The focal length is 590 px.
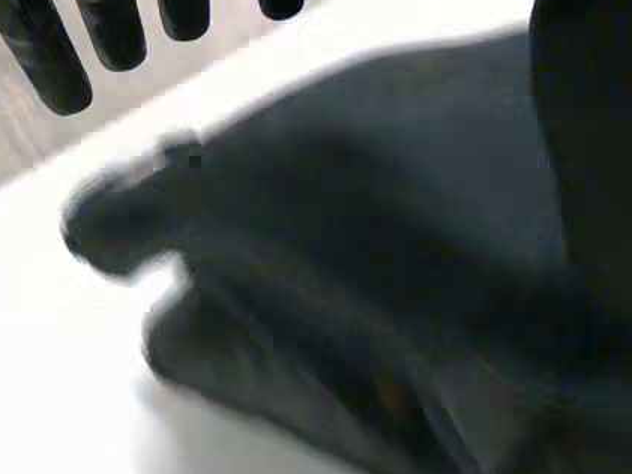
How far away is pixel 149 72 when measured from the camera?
65.9 centimetres

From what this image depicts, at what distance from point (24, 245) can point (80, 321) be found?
5.97 inches

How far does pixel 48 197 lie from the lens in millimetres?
495

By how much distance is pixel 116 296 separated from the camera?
30.9 cm

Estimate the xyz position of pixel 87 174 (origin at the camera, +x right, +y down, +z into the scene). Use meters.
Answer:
(-0.199, -0.054, 0.508)

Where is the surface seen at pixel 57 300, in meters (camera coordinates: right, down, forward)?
(-0.146, 0.036, 0.327)

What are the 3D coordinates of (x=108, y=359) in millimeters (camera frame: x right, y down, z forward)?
(-94, 56, 264)

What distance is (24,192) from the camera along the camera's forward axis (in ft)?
1.764

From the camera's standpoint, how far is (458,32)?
470mm

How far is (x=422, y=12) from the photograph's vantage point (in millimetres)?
556

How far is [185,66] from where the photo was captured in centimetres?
68.3

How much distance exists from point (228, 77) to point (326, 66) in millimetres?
148

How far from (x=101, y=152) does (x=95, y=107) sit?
0.343 feet

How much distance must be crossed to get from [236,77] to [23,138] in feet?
0.748

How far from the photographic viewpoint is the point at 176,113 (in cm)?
57.7

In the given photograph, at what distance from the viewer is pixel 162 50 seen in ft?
2.172
